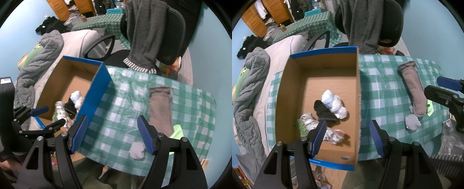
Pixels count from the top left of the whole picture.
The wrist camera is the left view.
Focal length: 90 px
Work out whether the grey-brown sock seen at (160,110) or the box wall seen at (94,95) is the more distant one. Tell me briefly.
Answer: That's the box wall.
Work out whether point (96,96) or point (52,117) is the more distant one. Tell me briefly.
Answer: That's point (52,117).
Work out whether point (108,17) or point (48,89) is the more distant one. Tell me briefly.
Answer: That's point (108,17).
